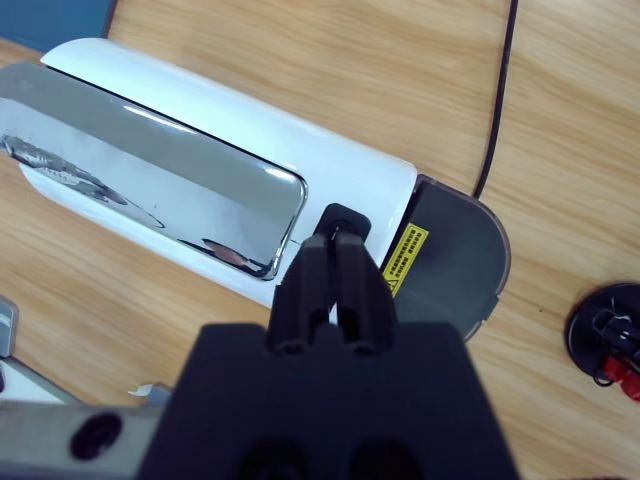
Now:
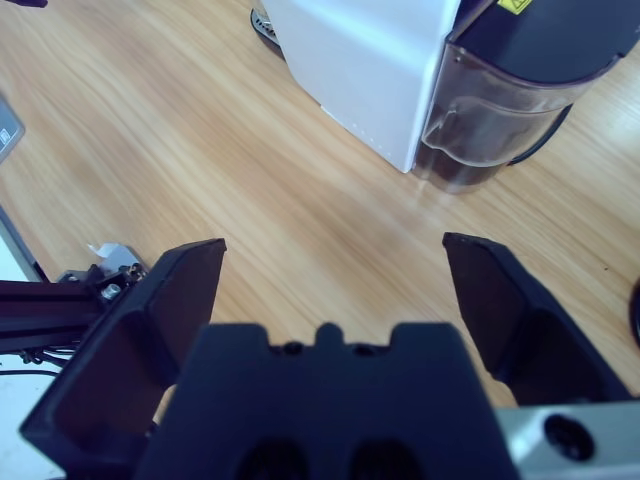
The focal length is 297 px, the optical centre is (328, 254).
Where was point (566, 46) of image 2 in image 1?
[439, 320]
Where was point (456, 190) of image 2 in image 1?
hidden
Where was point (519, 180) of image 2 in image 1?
hidden
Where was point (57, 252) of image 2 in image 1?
[105, 398]
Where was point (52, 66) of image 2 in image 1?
[2, 240]
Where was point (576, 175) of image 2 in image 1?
hidden
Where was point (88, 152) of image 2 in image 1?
[83, 315]
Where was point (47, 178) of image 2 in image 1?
[61, 343]
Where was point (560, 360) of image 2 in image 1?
on the gripper
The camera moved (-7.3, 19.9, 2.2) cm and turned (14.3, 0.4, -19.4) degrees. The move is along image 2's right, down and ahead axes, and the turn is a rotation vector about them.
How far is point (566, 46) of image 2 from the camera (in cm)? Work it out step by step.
Match in image 1: (439, 320)
Lens distortion: too large to triangulate
Estimated depth ≈ 13.6 cm
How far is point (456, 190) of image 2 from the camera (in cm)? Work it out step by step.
Match in image 1: hidden, so can't triangulate
Estimated depth ≈ 29.2 cm
